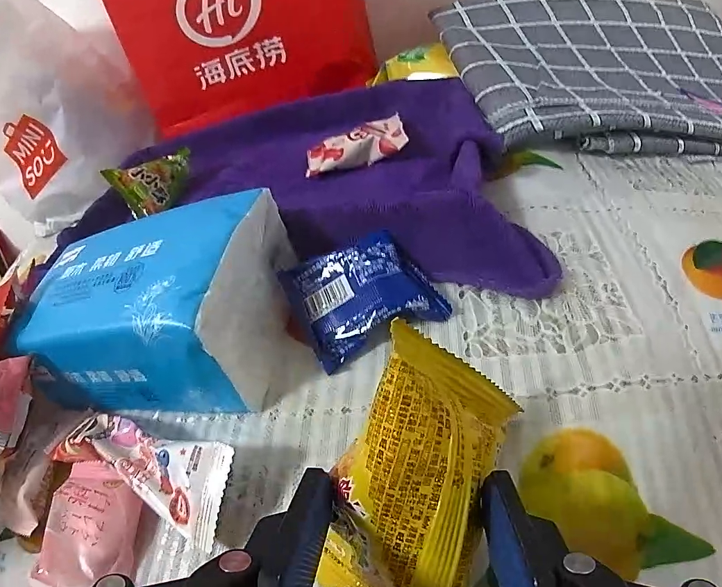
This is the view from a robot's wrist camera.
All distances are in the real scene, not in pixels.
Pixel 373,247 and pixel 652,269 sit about 13.8 centimetres from each other.
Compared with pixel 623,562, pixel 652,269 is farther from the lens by 8.4 centimetres.
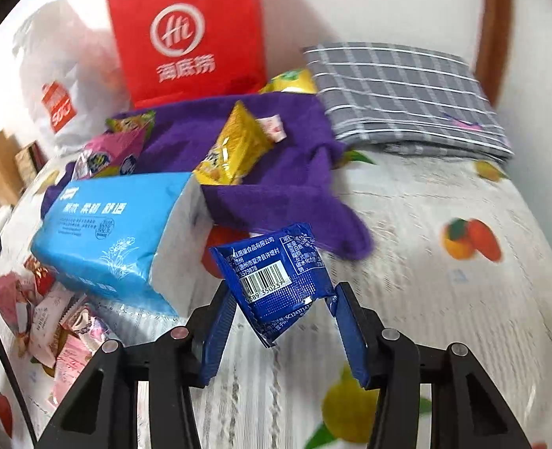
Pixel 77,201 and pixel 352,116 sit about 28.9 centimetres from each other.
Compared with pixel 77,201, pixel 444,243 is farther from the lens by 2.4 centimetres.
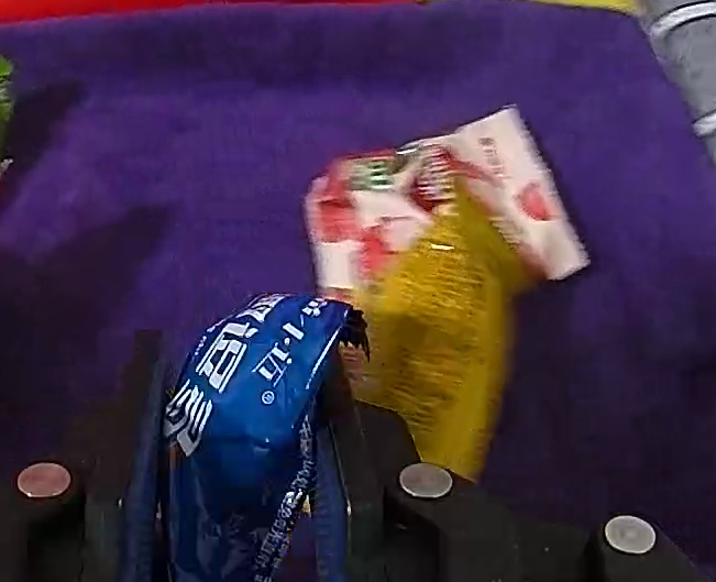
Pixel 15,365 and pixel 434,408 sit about 13.0 centimetres from each other.
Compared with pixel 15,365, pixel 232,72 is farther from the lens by 5.7 centimetres.
